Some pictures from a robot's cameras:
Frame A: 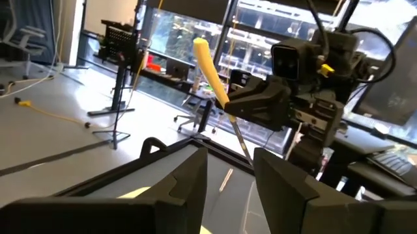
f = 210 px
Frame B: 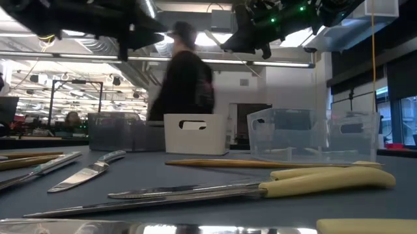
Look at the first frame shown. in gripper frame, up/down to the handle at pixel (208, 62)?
3.7 centimetres up
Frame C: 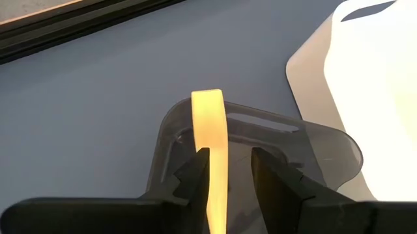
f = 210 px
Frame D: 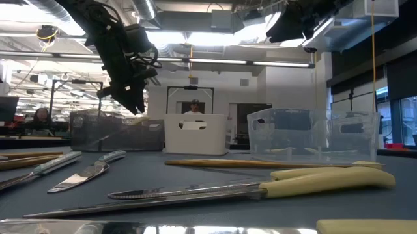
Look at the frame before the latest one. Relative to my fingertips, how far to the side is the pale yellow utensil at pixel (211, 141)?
0.9 centimetres left
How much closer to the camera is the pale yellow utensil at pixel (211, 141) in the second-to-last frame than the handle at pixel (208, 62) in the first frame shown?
9.1 centimetres
